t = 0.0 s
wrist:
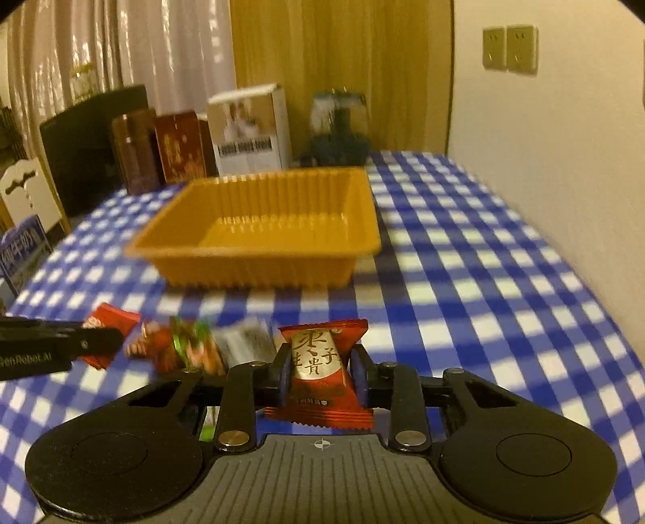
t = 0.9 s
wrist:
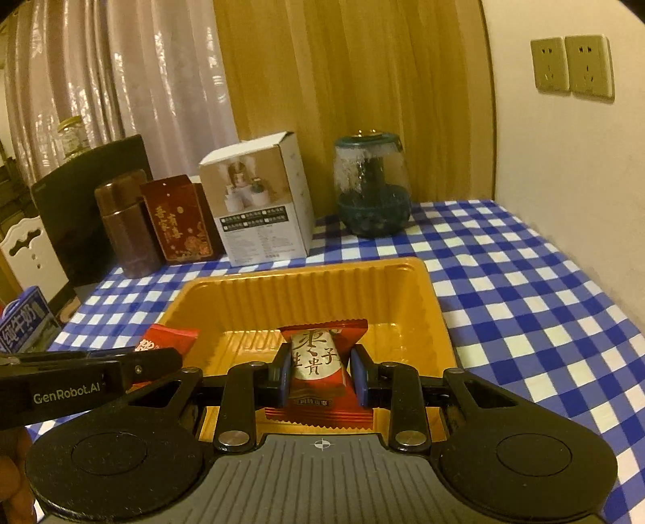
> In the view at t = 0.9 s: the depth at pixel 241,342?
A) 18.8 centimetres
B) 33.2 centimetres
B) 33.2 centimetres
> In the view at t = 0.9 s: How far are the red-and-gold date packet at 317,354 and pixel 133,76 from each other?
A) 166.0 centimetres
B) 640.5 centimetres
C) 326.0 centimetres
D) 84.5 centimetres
A) 166.0 centimetres
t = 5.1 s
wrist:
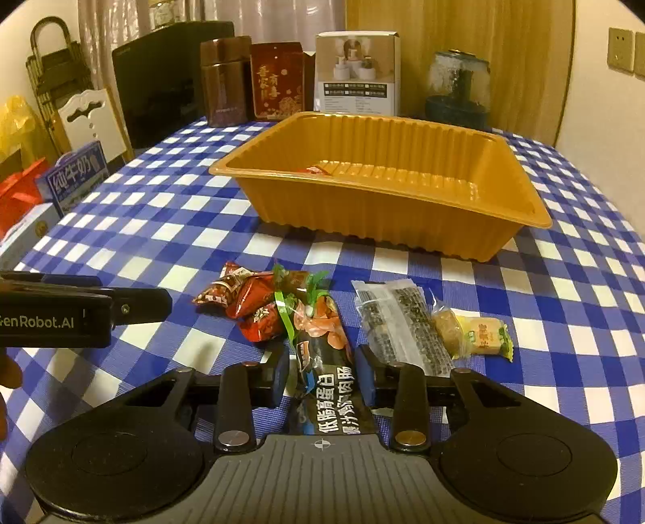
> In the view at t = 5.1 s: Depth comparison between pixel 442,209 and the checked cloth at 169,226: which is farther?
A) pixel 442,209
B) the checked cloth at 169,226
B) the checked cloth at 169,226
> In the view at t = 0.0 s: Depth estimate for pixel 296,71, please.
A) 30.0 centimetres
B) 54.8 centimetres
B) 54.8 centimetres
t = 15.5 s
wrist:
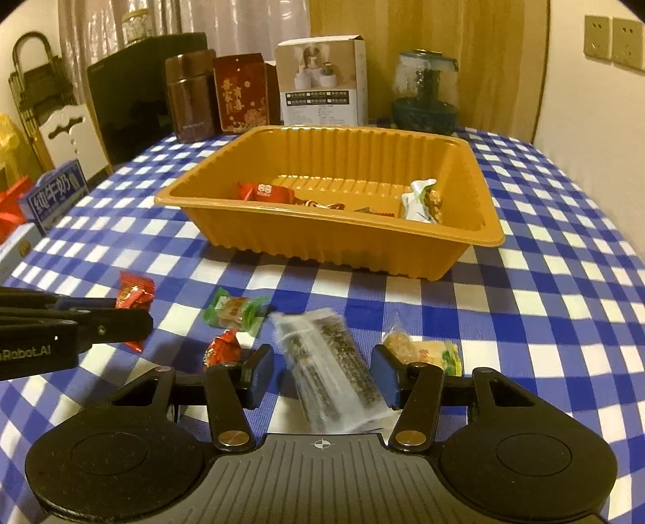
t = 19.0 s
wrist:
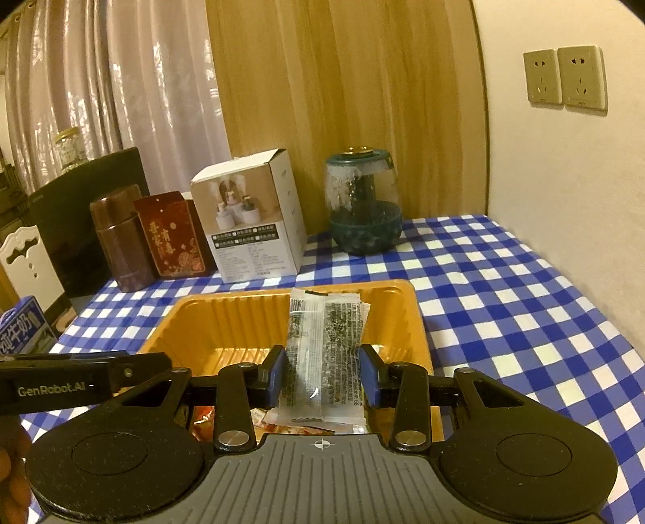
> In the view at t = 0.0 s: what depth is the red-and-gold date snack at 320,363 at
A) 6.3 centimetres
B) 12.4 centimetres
B) 12.4 centimetres
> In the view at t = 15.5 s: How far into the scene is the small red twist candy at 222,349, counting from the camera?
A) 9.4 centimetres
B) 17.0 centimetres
B) 17.0 centimetres
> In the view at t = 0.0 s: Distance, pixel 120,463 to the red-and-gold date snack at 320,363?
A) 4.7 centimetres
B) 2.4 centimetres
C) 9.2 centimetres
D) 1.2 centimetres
C) 9.2 centimetres
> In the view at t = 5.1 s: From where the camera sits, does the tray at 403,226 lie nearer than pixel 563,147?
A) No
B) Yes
B) Yes
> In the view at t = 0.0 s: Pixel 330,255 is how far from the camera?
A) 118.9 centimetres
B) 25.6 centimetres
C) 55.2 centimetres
B) 25.6 centimetres
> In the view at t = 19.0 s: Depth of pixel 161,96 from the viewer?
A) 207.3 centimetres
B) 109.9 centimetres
B) 109.9 centimetres
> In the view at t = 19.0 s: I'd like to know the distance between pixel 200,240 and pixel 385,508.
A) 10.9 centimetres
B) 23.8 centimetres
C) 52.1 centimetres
C) 52.1 centimetres
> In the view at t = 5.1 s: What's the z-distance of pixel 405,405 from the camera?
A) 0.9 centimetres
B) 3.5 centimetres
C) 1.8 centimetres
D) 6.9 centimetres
D) 6.9 centimetres
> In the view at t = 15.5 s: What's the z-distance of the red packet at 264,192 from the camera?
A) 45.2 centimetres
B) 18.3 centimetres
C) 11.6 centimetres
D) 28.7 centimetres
D) 28.7 centimetres
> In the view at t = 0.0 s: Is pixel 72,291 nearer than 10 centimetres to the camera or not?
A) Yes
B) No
B) No
